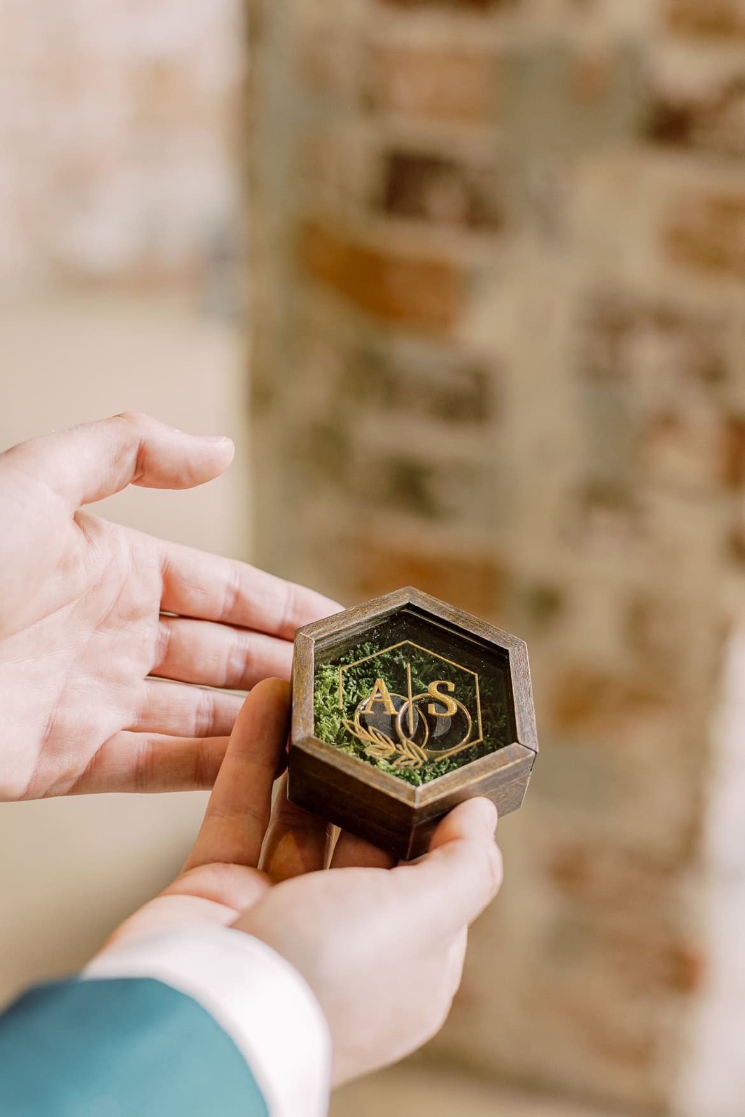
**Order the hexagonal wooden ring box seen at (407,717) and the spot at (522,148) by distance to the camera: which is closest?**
hexagonal wooden ring box seen at (407,717)

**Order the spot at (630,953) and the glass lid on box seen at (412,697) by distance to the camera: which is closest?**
glass lid on box seen at (412,697)

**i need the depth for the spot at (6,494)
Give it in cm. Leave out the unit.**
46.9

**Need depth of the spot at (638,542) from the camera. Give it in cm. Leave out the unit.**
61.4

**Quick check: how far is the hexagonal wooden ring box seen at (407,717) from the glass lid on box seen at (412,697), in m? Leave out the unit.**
0.009

